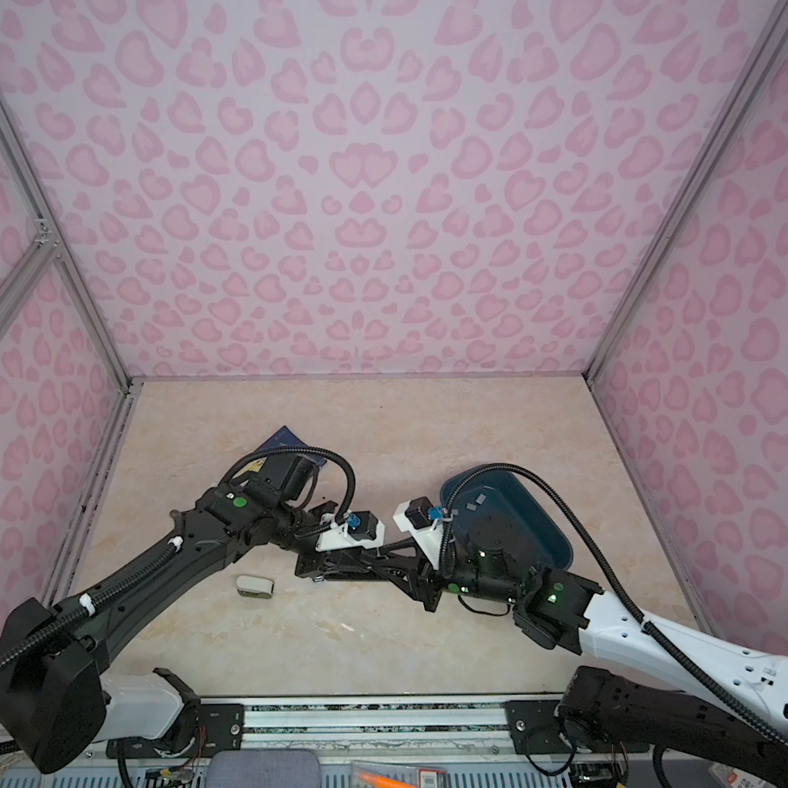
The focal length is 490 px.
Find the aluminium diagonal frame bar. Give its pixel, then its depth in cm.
(28, 268), 86.8 cm
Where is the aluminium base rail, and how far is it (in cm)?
(468, 737), 74.7 cm
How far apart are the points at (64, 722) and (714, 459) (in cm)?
105.3
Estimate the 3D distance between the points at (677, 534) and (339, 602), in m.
0.70
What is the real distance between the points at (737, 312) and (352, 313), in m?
0.71
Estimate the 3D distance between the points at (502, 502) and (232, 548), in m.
0.64
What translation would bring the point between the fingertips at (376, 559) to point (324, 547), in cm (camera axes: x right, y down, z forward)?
-7.6, -3.5, -6.9
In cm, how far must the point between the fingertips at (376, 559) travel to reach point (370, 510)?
14.1
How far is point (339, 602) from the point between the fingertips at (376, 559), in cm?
20.1
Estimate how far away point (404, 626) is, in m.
0.85
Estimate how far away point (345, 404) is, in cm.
118.7
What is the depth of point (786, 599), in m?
0.76
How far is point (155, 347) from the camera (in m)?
1.20
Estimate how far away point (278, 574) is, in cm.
91.2
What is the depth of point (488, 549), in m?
0.57
